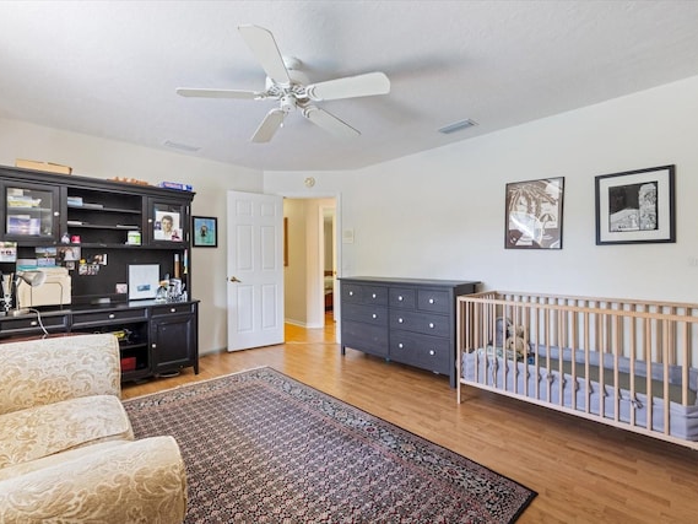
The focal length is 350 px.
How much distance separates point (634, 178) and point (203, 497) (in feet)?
11.3

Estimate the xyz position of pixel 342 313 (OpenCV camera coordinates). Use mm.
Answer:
(-76, 618, 4206)

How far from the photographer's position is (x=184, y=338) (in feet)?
11.5

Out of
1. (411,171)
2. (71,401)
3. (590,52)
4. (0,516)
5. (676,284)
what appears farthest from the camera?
(411,171)

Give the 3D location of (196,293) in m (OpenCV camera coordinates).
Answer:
(-1.82, 0.38, 4.15)

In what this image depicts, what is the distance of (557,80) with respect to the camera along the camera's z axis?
2390mm

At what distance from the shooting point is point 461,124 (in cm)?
316

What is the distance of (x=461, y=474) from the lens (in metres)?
1.90

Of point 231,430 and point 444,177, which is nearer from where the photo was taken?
point 231,430

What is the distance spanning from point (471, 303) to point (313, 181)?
277 cm

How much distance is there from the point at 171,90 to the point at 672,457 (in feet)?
13.0

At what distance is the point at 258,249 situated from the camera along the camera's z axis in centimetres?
457

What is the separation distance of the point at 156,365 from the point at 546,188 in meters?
3.90

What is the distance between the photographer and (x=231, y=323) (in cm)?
433

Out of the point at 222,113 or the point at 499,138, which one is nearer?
the point at 222,113

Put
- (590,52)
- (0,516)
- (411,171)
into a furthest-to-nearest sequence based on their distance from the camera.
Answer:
(411,171)
(590,52)
(0,516)

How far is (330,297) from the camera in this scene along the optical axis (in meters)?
7.59

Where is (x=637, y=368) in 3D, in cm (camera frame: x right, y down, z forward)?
(204, 76, 253)

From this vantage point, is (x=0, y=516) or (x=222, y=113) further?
(x=222, y=113)

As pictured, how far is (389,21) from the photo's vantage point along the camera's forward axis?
1.77m

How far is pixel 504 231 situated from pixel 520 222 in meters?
0.16

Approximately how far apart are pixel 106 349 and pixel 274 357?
226 cm

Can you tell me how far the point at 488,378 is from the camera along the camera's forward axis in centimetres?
277
